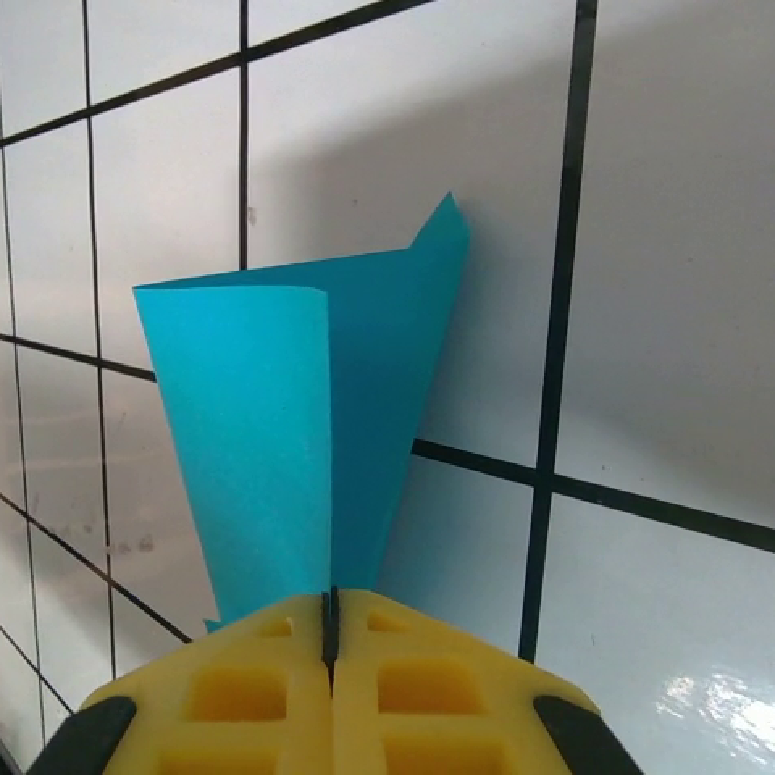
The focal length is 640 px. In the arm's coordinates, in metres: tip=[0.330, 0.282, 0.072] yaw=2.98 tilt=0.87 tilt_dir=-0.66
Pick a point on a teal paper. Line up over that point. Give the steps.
Teal paper: pixel (294, 370)
Going straight down, the gripper lands at: (534, 536)
Gap right in the picture ≈ -0.019 m
Gap up in the picture ≈ 0.036 m
Picture right, in the arm's axes = (cos(yaw), sin(yaw)) = (cos(2.98), sin(2.98)) = (-0.987, 0.161)
Picture up, in the arm's axes = (-sin(yaw), cos(yaw)) = (-0.161, -0.987)
Move = gap right * picture right + gap up * picture up = -0.019 * (-0.987, 0.161) + 0.036 * (-0.161, -0.987) = (0.013, -0.039) m
Target = tip + move = (0.330, 0.282) + (0.013, -0.039) = (0.343, 0.243) m
Length of the move = sqrt(0.013^2 + (-0.039)^2) = 0.041 m
Lined up to begin with (within 0.02 m)? 0.041 >= 0.02, so no
